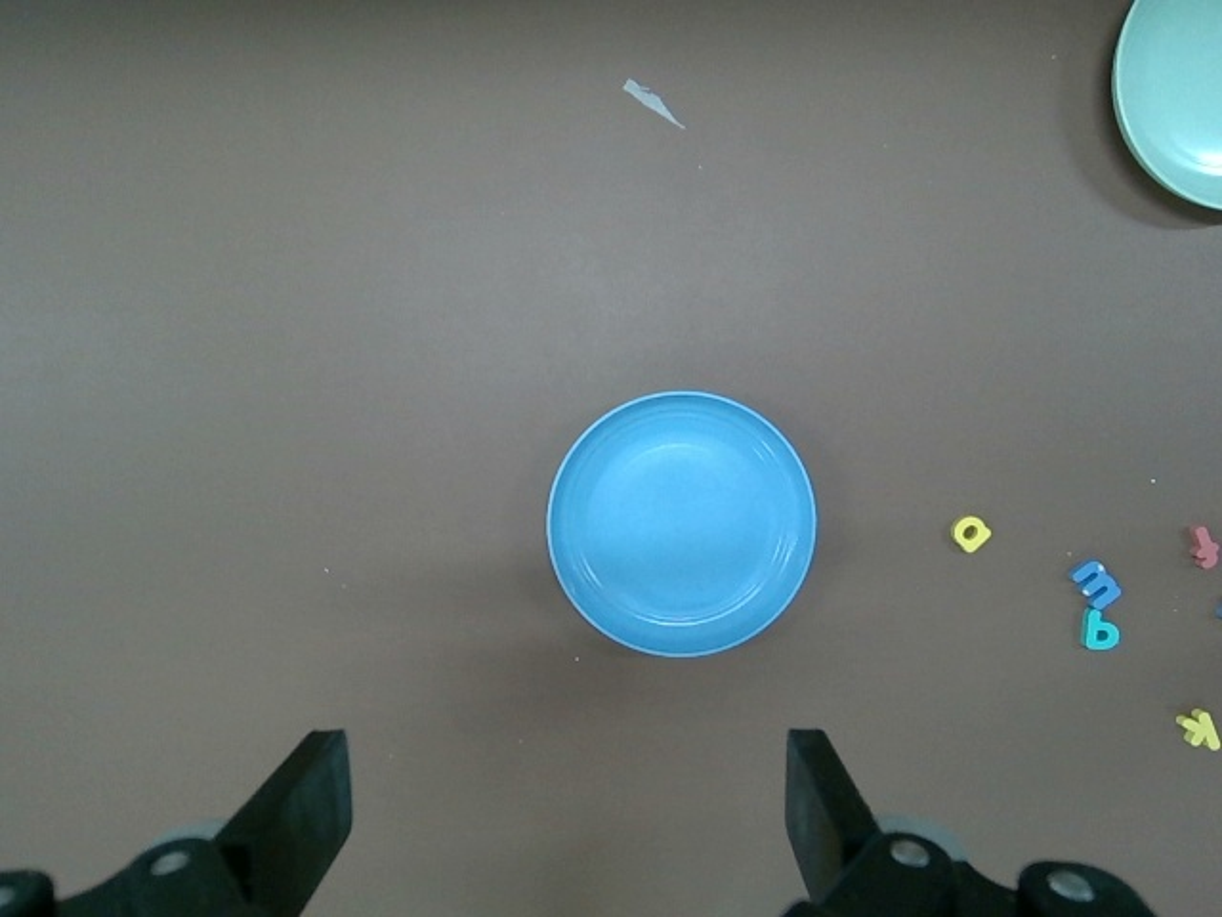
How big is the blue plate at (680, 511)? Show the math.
True size ≈ 19.6 cm
Opposite edges: (548, 524), (816, 524)
Size in the image = 816 − 548 = 268 px
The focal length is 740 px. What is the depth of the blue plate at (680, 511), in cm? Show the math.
Depth = focal length × true size / size in the image = 740 × 19.6 / 268 = 54.1 cm
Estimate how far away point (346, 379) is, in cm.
55.6
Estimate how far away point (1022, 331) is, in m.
0.55
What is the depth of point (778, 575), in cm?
55.5
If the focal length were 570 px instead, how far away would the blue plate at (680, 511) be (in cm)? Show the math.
Depth = focal length × true size / size in the image = 570 × 19.6 / 268 = 41.7 cm
